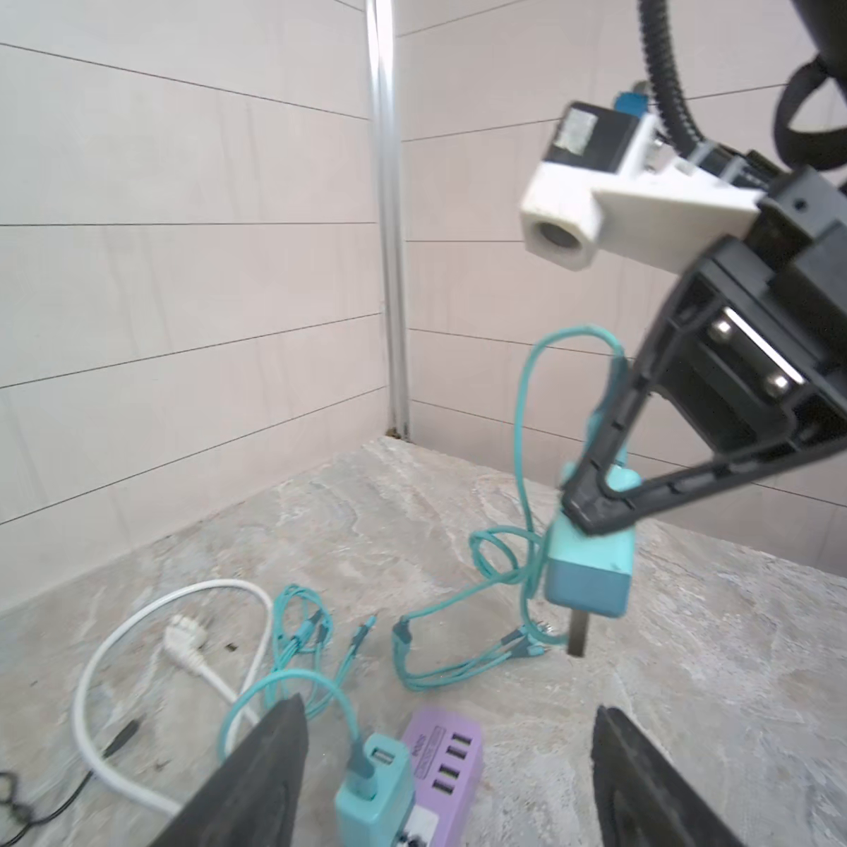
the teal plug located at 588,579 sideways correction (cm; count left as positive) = -4.8
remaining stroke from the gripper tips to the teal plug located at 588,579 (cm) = 5.9
